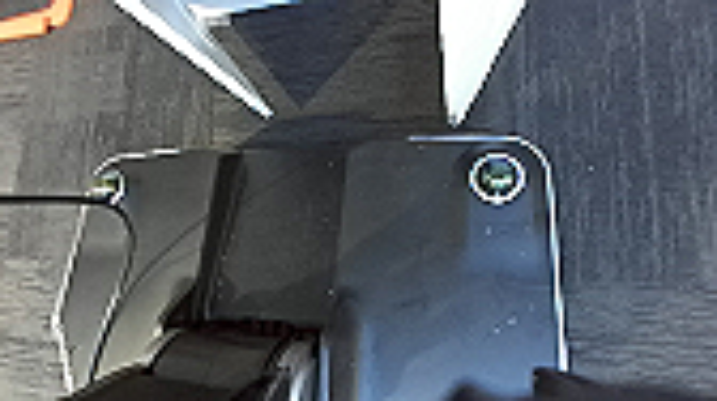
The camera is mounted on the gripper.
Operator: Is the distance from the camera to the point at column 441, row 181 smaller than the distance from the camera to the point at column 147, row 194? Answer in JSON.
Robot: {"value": true}
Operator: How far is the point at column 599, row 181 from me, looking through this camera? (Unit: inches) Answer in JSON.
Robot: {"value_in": 24.8}
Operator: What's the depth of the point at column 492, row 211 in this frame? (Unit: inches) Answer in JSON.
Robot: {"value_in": 16.0}
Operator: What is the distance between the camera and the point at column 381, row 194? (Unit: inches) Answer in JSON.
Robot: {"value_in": 17.7}
